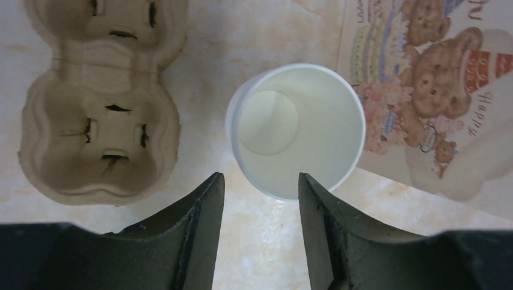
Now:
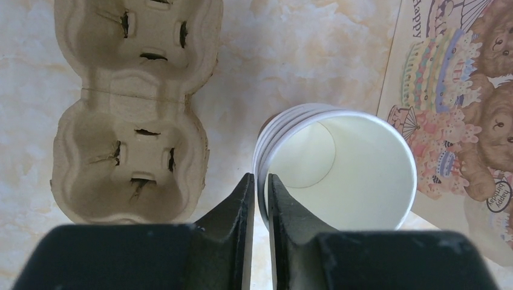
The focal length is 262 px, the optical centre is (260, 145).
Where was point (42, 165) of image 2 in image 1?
[0, 150]
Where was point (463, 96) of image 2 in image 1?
[398, 65]
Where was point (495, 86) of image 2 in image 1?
[420, 52]
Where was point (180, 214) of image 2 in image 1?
[155, 182]
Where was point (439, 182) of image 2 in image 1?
[385, 139]
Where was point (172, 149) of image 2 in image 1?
[144, 125]
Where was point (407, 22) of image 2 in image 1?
[352, 10]
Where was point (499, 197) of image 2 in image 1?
[428, 139]
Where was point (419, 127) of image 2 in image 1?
[367, 97]
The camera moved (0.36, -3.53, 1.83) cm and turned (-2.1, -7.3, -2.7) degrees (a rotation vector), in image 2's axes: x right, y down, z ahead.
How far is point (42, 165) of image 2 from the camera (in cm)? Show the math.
In image 1: (0, 150)
Lens distortion: small
With the camera's turn undone = (0, 150) rotated by (2.1, 7.3, 2.7) degrees = (59, 130)
Parallax in y = 130 − 165 = -35 px
Pixels from centre = 130 − 145 = -15 px
Depth = (focal length × move down − pixels from centre × move ahead) ÷ parallax = (262 × (-3.53) − (-15) × 1.83) ÷ (-35) = (-924.86 − (-27.45)) ÷ (-35) = -897.41 ÷ (-35) = 25.6 cm
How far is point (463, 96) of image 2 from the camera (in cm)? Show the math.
In image 1: (398, 65)
Lens distortion: small
With the camera's turn undone = (398, 65) rotated by (2.1, 7.3, 2.7) degrees = (450, 55)
Parallax in y = 55 − 96 = -41 px
Pixels from centre = 55 − 145 = -90 px
Depth = (focal length × move down − pixels from centre × move ahead) ÷ parallax = (262 × (-3.53) − (-90) × 1.83) ÷ (-41) = (-924.86 − (-164.7)) ÷ (-41) = -760.16 ÷ (-41) = 18.5 cm
